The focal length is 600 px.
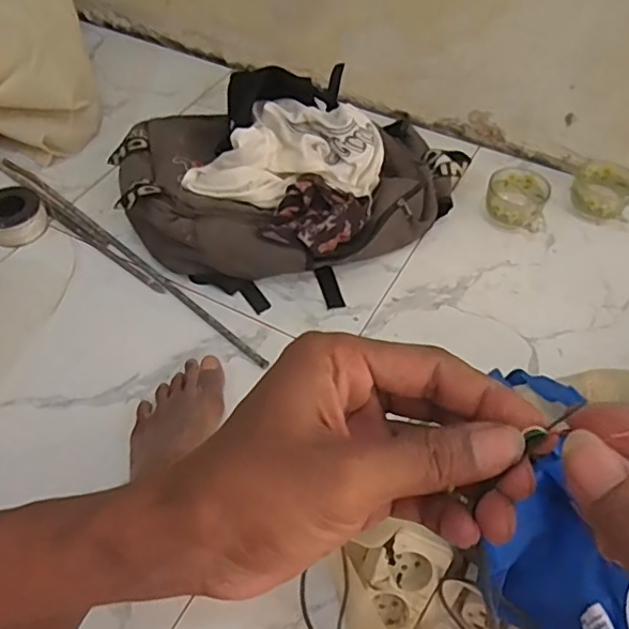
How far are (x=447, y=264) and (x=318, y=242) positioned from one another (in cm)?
20.2

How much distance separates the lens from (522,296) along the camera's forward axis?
31.73 inches

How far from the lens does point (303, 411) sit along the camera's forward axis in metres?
0.207

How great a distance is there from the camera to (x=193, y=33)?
1.142 m

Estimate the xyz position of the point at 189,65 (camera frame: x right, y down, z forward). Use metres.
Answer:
(-0.242, -0.482, 1.166)

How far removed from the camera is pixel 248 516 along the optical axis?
187 mm

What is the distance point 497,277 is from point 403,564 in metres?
0.437

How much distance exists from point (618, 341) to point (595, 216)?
208 mm

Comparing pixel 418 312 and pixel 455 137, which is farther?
pixel 455 137

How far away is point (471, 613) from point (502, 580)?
0.255 ft

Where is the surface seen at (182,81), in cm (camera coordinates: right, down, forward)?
(-25.2, -44.4, 114.8)

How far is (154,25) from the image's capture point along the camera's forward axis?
46.14 inches

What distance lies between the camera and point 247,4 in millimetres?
1053

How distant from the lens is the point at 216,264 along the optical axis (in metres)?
0.766

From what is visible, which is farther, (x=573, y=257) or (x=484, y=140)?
(x=484, y=140)

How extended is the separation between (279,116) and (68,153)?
365 mm

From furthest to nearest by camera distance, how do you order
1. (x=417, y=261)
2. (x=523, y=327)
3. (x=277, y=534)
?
(x=417, y=261) → (x=523, y=327) → (x=277, y=534)

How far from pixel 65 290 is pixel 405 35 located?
62.2 centimetres

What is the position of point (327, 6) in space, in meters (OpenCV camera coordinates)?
(0.021, -0.489, 0.957)

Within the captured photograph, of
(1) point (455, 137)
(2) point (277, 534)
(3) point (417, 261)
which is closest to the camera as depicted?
(2) point (277, 534)

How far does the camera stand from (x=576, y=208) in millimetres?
905

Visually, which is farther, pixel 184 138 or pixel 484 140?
pixel 484 140

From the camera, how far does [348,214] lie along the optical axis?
81.1 centimetres
